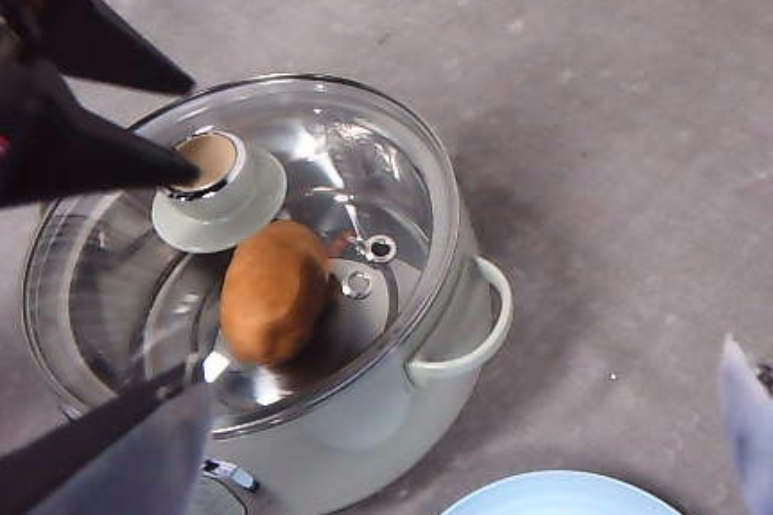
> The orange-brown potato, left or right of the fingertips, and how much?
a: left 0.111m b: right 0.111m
a
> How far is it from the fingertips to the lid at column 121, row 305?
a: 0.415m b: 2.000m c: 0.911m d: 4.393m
a
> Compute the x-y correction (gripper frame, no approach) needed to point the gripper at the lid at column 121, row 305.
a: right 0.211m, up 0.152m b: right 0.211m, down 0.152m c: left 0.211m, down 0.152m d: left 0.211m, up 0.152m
c
